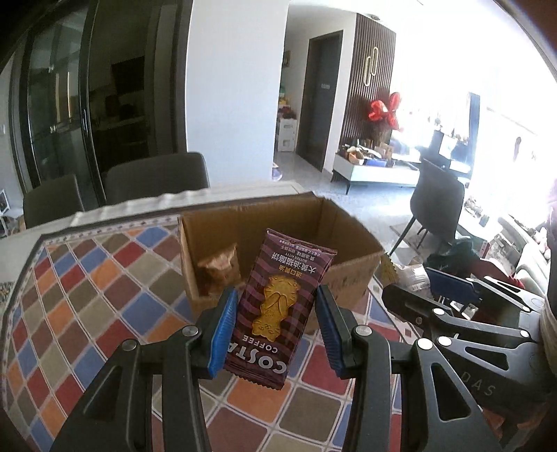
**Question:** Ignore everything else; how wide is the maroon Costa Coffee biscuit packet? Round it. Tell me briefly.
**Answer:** It's about 0.04 m across.

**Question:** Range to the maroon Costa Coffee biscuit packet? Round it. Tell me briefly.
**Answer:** I'd say 0.11 m.

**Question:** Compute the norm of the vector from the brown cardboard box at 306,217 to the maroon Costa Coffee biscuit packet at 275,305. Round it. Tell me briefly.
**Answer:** Estimated: 0.25 m.

